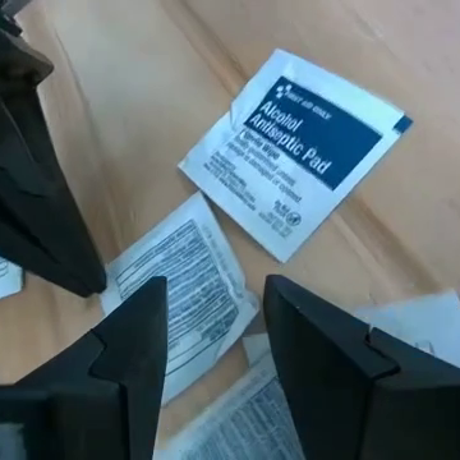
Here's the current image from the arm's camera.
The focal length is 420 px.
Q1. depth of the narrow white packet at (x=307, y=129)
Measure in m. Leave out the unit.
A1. 0.117

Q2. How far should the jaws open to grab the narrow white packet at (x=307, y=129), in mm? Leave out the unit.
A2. 49

